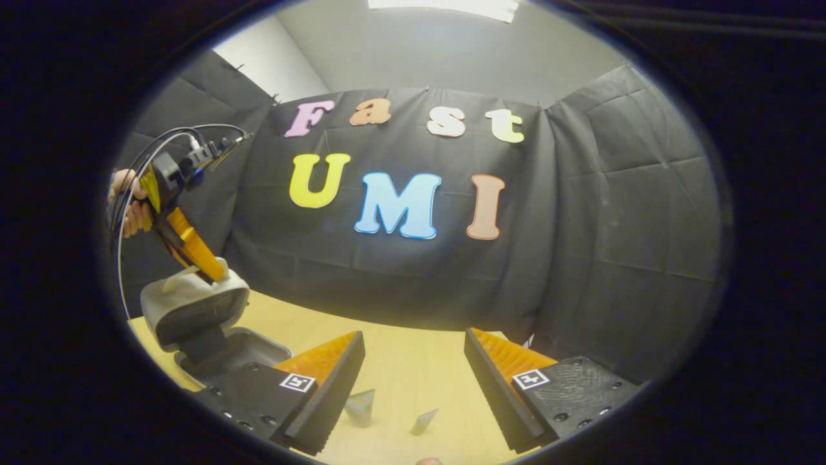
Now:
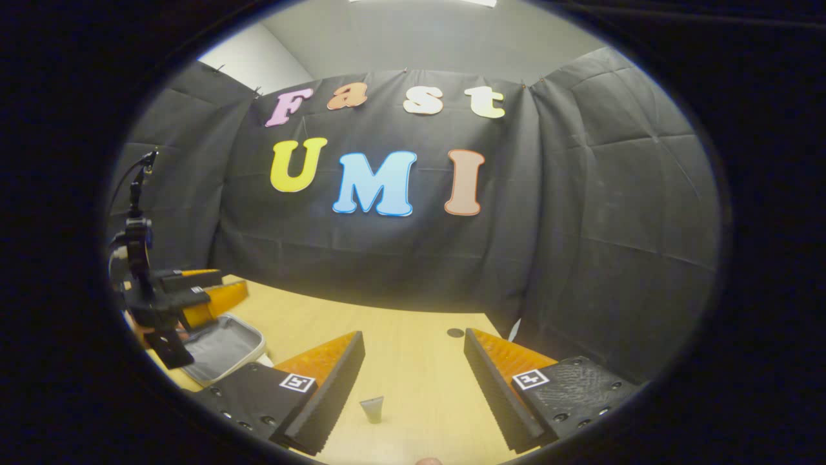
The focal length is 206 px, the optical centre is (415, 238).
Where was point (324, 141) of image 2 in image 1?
[347, 157]
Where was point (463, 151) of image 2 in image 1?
[485, 176]
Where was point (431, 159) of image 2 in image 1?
[455, 183]
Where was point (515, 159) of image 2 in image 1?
[533, 184]
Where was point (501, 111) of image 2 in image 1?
[520, 135]
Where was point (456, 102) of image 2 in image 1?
[478, 125]
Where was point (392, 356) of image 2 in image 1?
[421, 375]
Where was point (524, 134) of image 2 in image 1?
[541, 158]
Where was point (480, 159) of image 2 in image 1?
[501, 184]
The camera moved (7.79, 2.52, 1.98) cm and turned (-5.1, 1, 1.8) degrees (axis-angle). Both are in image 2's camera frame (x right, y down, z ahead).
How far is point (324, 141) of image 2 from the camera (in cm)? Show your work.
Match in image 1: (347, 157)
Lens distortion: too large to triangulate
Depth by eye: about 79.5 cm
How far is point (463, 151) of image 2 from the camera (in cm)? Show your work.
Match in image 1: (485, 176)
Lens distortion: too large to triangulate
Depth by eye: about 77.5 cm
